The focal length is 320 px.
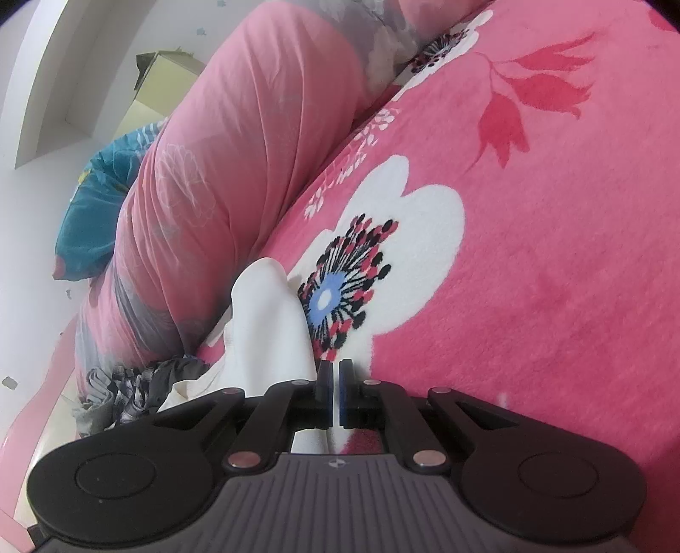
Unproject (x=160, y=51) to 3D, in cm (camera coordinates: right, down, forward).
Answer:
(-108.7, -147.2, 128.8)

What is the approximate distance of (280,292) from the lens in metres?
0.209

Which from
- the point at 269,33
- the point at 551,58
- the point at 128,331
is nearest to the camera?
the point at 551,58

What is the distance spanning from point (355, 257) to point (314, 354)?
72mm

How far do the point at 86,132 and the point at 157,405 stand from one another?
281.6cm

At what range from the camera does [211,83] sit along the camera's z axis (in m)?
0.351

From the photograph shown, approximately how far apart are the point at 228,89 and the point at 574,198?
0.423m

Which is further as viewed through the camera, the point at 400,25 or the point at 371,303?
the point at 400,25

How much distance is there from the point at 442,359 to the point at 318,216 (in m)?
0.271

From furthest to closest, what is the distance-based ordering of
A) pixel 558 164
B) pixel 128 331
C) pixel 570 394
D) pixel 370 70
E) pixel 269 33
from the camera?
pixel 128 331
pixel 370 70
pixel 269 33
pixel 558 164
pixel 570 394

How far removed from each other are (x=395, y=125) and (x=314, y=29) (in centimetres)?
19.8

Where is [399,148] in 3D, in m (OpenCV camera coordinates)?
(0.056, -0.130, 0.261)

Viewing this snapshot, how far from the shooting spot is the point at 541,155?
4.52 inches

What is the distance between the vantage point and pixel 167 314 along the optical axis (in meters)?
0.523

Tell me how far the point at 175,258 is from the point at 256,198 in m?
0.164

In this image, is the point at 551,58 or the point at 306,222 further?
the point at 306,222

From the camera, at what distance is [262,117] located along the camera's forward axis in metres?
0.365

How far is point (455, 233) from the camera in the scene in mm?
144

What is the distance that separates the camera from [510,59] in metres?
0.176

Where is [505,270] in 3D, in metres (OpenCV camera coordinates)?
(0.062, -0.008, 0.106)

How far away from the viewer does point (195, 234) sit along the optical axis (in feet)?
1.475

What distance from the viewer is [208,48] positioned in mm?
1577

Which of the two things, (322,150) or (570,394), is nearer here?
(570,394)
